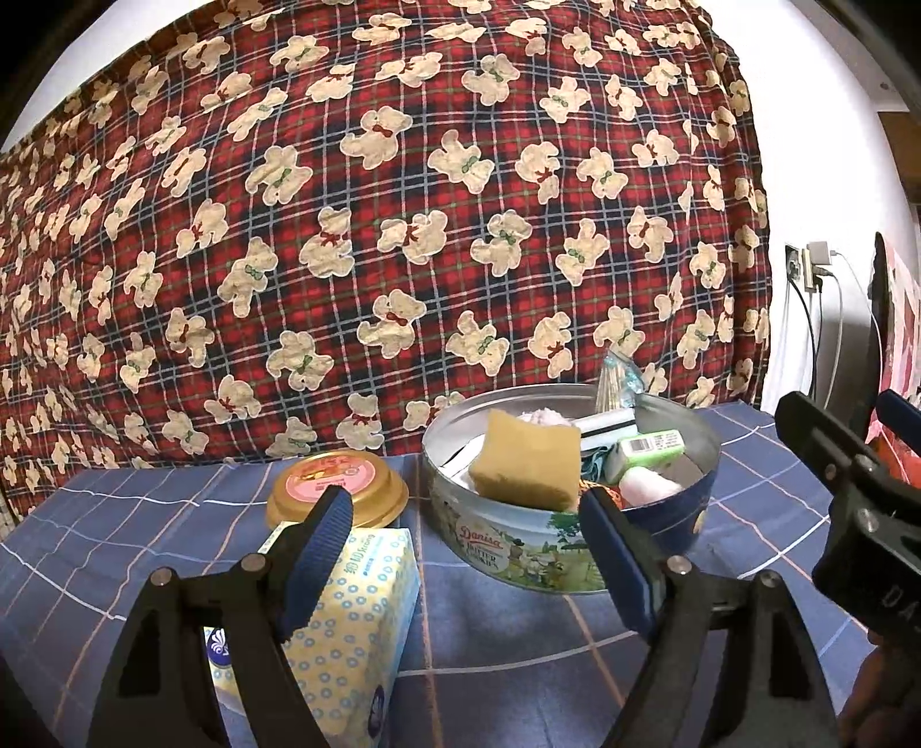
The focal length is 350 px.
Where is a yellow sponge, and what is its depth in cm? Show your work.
Pixel: (526, 464)
Endpoints: (481, 452), (580, 473)
Span in pixels = sqrt((580 - 481)^2 + (473 - 452)^2) = 101 px
Physical span: about 5.4 cm
Distance = focal length * physical span / span in pixels = 350 * 5.4 / 101 = 18.7 cm
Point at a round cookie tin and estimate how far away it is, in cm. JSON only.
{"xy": [518, 547], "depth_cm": 19.9}
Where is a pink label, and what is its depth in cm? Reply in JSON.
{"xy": [351, 473], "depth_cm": 27.1}
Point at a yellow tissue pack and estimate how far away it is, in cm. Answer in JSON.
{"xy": [350, 628], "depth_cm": 12.5}
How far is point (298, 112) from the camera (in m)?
0.261
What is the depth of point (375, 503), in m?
0.243
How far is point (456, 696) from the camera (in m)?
0.132
